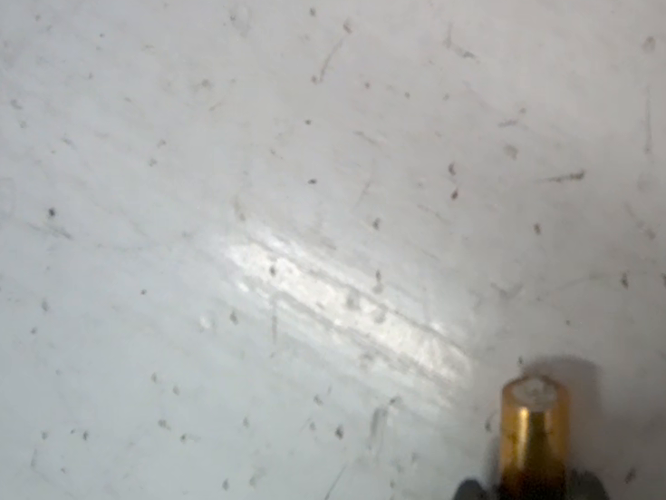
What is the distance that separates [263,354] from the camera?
112 millimetres

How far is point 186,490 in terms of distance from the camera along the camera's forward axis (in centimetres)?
12.5

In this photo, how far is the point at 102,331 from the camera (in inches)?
4.91

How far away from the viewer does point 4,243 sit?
13.0 centimetres

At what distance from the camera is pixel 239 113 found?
10.5cm

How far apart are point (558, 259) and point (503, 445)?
0.027 meters

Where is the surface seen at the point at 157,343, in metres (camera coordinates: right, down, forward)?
(-0.027, 0.014, 0.120)

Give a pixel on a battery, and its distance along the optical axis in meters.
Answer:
(534, 425), 0.089 meters

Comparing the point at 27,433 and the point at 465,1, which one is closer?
the point at 465,1

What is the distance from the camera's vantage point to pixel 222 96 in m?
0.105

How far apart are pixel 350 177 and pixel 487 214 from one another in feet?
0.073

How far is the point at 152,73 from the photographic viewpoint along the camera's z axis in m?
0.110

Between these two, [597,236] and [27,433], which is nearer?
[597,236]

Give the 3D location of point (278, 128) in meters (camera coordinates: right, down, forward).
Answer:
(-0.008, -0.018, 0.103)

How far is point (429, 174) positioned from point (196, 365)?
0.051 meters

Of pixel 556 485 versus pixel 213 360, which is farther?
pixel 213 360

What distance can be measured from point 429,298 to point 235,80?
4.5 centimetres

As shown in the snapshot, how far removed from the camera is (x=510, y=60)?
0.280ft
